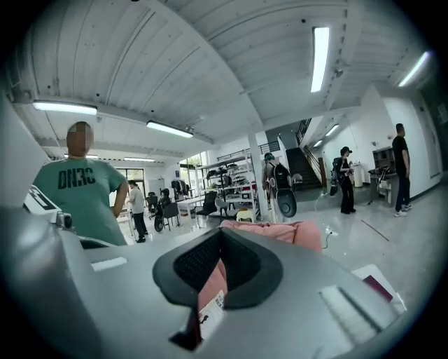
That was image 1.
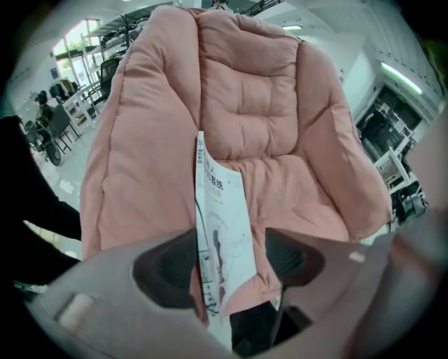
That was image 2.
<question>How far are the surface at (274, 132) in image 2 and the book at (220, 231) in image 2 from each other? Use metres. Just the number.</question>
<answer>0.34</answer>
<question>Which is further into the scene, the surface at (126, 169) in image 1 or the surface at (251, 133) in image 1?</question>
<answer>surface at (126, 169) in image 1</answer>
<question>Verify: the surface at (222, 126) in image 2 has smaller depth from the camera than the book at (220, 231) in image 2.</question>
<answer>no</answer>
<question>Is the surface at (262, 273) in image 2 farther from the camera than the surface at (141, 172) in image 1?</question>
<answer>no</answer>
